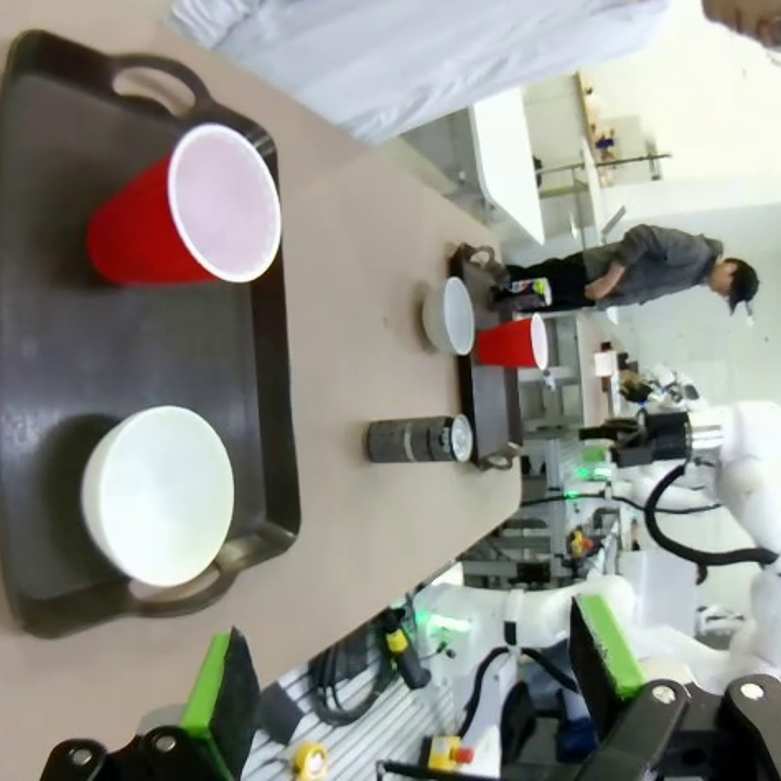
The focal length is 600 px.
1. Which sits in front relative to the camera, the black can or the white bowl? Return JSON.
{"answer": "white bowl"}
2. What does the black can measure across? Answer in centimetres. Return JSON.
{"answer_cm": 4.8}
3. In the actual world, the black can at (419, 440) is how far from the white bowl at (160, 493)? Answer in centimetres. Return JSON.
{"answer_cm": 34.5}
4. How big is the black can along its longest side? Answer in centimetres. Return JSON.
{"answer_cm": 12.3}
